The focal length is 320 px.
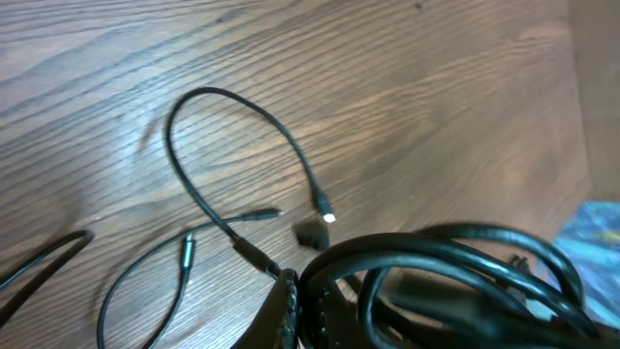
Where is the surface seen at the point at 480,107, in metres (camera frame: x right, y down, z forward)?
(0.270, -0.108, 0.498)

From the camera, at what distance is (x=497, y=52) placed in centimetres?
52.2

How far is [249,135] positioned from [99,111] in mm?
116

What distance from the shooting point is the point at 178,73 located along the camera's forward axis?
255mm

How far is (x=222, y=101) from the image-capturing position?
0.275 metres

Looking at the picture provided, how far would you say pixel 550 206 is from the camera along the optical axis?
649 millimetres

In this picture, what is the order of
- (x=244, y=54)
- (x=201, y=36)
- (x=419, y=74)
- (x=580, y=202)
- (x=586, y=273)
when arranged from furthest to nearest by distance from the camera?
(x=586, y=273), (x=580, y=202), (x=419, y=74), (x=244, y=54), (x=201, y=36)

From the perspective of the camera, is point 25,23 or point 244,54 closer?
point 25,23

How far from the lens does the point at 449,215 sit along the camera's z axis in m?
0.457

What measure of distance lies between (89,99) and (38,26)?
0.052m

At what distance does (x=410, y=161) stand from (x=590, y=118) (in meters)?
0.617

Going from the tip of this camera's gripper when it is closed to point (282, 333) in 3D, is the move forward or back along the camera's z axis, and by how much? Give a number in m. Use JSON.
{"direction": "back", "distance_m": 0.033}

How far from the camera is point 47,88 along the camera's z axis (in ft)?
0.690

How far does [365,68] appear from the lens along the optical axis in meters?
0.364

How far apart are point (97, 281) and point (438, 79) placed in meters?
0.446

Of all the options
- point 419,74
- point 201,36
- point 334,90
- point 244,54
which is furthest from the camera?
point 419,74

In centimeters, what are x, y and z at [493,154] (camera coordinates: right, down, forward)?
(30.3, -3.4, 52.1)

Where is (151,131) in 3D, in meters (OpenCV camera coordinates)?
(-0.124, -0.034, 0.245)

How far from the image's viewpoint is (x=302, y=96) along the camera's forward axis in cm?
31.9

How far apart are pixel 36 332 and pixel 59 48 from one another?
192 millimetres

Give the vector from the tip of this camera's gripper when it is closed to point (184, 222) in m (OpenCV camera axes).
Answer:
(-0.103, 0.006, 0.165)

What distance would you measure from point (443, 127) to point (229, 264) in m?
0.340

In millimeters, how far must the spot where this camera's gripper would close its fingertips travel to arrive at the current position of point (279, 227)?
216

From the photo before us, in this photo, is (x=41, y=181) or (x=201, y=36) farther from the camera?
(x=201, y=36)

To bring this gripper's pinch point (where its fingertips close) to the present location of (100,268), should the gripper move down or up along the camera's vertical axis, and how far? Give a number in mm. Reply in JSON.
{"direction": "down", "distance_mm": 34}

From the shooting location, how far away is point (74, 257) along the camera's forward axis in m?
0.220

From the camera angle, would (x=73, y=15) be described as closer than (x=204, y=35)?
Yes
